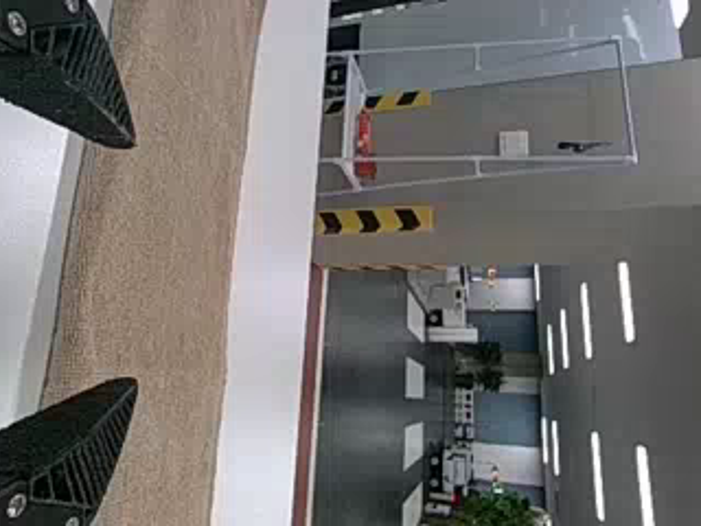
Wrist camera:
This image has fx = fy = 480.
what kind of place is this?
it looks like a big indoor workspace or lab, with equipment and some plants in the background.

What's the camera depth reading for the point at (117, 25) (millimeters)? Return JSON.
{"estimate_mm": 274}

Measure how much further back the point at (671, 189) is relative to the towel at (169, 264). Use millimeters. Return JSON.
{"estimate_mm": 1635}

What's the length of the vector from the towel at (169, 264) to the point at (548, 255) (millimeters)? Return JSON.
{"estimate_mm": 2544}

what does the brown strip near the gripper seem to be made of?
it looks like a woven or textured fabric.

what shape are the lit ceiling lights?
they're long, thin straight bars.

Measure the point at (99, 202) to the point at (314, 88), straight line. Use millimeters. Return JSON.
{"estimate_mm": 439}

